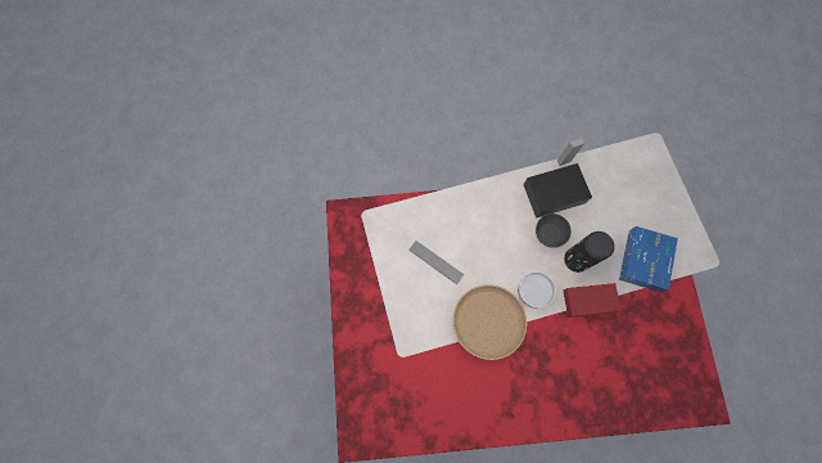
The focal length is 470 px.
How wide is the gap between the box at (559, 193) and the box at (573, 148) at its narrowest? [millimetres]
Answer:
18 mm
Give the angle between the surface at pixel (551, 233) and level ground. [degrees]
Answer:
1°
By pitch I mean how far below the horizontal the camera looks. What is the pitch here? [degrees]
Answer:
74°
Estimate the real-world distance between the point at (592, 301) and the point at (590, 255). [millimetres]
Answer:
127 mm
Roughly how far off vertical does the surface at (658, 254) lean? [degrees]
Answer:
90°
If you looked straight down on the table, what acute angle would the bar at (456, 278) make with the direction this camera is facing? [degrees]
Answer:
51°
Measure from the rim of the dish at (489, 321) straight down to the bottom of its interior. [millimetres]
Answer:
17 mm
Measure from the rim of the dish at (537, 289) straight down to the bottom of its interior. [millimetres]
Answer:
17 mm
